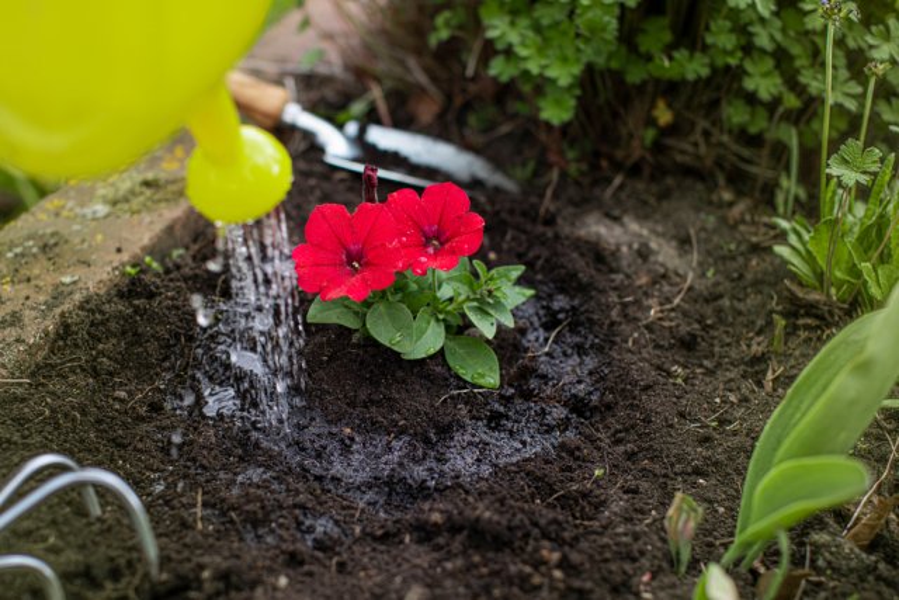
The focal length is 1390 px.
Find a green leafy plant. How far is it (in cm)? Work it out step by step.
Pixel: (412, 278)
Opposite edges: (308, 222), (510, 326)
Size in pixels = sqrt((510 - 308)^2 + (326 - 222)^2) = 227 px
True size ≈ 16.1 cm
Depth = focal length * true size / size in pixels = 1390 * 16.1 / 227 = 98.6 cm
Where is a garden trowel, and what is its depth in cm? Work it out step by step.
Pixel: (354, 137)
Opposite edges: (231, 92), (517, 190)
Size in pixels = sqrt((517 - 231)^2 + (190 - 92)^2) = 302 px
True size ≈ 28.2 cm
Depth = focal length * true size / size in pixels = 1390 * 28.2 / 302 = 129.8 cm
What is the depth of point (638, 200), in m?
1.259
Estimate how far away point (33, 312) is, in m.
1.041
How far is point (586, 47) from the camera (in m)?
1.178
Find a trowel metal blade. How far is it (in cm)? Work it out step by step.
Pixel: (433, 155)
Opposite edges: (346, 124), (517, 184)
Size in pixels = sqrt((517 - 346)^2 + (184 - 124)^2) = 181 px
True size ≈ 16.9 cm
Depth = focal length * true size / size in pixels = 1390 * 16.9 / 181 = 129.8 cm
